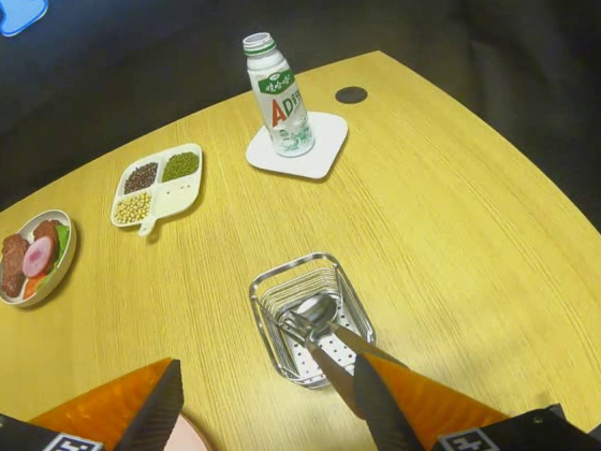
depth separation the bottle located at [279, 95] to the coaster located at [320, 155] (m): 0.065
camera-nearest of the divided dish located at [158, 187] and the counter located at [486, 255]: counter
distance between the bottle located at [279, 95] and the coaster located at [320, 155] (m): 0.113
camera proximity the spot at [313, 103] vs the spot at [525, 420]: spot at [525, 420]
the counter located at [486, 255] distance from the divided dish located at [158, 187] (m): 0.457
